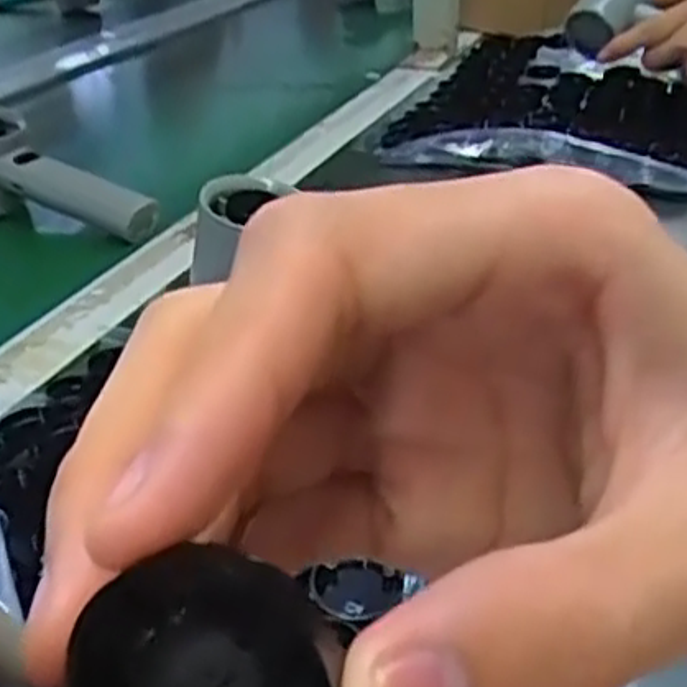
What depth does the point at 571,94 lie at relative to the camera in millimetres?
835

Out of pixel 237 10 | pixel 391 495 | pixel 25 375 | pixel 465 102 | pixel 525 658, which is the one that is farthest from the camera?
pixel 237 10

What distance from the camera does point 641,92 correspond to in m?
0.850

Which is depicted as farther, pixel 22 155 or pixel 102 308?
pixel 22 155

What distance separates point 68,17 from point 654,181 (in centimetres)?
101.2

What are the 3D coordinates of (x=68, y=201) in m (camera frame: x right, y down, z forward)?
(-0.173, -0.089, 0.622)

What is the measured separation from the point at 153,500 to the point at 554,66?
86.5 cm

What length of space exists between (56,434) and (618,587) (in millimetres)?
313

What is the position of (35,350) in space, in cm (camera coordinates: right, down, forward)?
(-14.8, 0.4, 47.5)

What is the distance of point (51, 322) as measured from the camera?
19.72 inches

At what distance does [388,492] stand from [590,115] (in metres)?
0.703

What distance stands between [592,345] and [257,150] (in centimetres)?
84.0

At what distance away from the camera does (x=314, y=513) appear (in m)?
0.160

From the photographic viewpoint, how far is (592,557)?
119 mm

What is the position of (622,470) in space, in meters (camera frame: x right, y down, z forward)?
(0.037, 0.017, 0.136)

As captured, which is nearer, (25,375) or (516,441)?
(516,441)

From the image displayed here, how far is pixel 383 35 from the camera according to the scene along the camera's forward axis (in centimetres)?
130.3

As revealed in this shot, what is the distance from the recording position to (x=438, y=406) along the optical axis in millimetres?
155

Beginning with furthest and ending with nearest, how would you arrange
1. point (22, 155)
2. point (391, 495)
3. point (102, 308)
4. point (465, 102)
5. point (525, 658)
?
point (465, 102), point (22, 155), point (102, 308), point (391, 495), point (525, 658)

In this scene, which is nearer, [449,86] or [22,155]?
[22,155]

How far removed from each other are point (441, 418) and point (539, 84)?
762 millimetres

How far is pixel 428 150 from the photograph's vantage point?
2.337 feet

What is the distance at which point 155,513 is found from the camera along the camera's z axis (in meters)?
0.105
